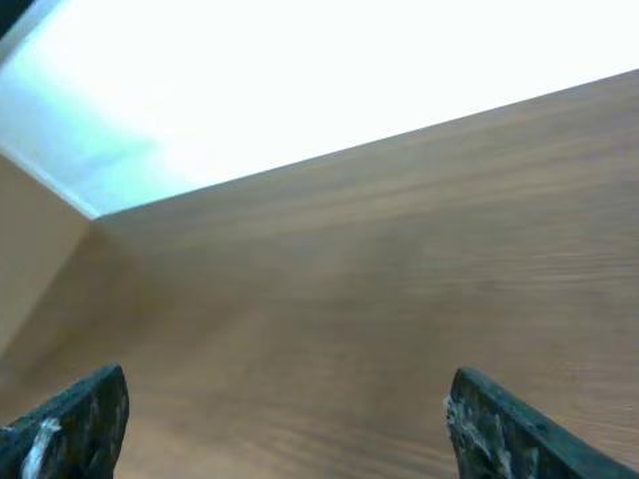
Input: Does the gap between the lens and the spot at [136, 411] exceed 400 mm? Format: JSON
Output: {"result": true}
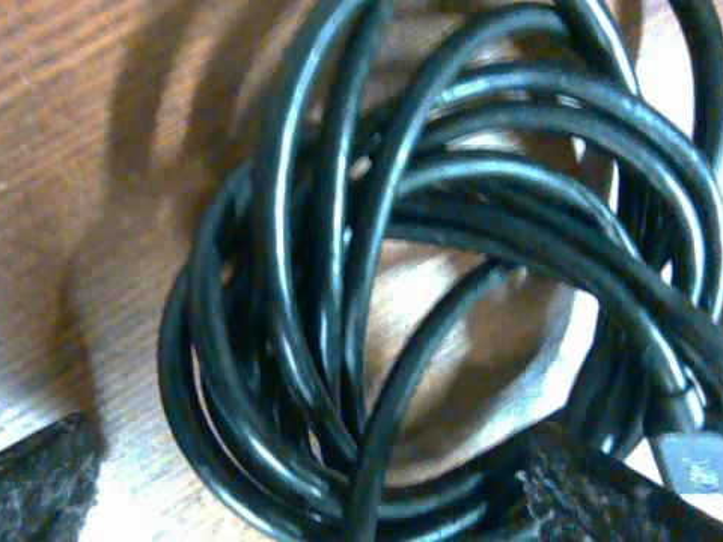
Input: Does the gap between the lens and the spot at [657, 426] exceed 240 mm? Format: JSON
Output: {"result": false}
